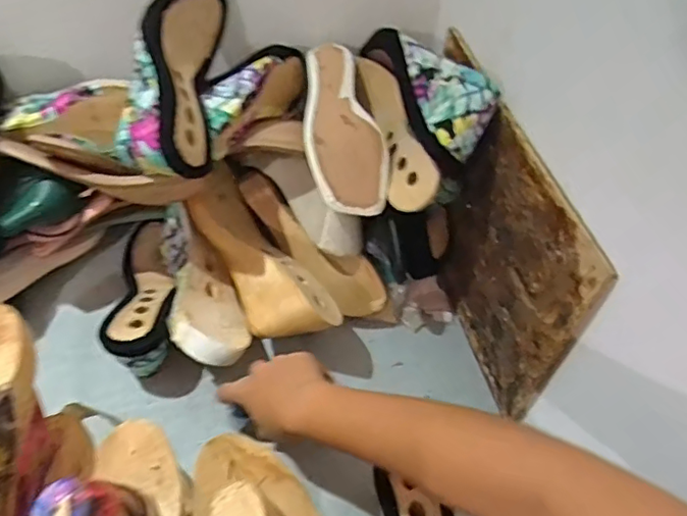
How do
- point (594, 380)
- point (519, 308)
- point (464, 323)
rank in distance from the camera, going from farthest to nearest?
point (464, 323) > point (519, 308) > point (594, 380)

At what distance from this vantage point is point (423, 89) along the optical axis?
23.07 inches

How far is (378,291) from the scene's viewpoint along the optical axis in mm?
682

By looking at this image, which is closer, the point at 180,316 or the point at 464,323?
the point at 180,316

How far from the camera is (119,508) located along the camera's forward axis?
14.54 inches

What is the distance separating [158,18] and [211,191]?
7.18 inches

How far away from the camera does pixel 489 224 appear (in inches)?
24.26

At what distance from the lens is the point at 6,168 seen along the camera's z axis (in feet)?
2.170

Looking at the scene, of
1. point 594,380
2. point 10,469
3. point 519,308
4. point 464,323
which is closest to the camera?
point 10,469

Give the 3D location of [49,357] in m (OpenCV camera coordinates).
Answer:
(-0.329, 0.111, 0.658)

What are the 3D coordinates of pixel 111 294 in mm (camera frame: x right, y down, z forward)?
(-276, 43, 700)

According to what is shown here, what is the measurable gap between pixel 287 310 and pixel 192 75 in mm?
255

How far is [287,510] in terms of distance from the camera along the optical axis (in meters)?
0.432

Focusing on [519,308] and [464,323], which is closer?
[519,308]

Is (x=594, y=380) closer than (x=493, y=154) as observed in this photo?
Yes

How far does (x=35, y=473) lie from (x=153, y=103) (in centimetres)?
31.8

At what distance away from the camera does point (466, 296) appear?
0.694 meters

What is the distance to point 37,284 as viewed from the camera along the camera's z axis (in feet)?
2.259

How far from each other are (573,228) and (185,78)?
39.0 cm

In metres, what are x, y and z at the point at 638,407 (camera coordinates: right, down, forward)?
(0.219, 0.111, 0.437)

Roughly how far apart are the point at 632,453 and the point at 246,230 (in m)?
0.436

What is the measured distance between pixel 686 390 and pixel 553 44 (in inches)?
10.98

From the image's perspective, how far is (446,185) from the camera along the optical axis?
595mm
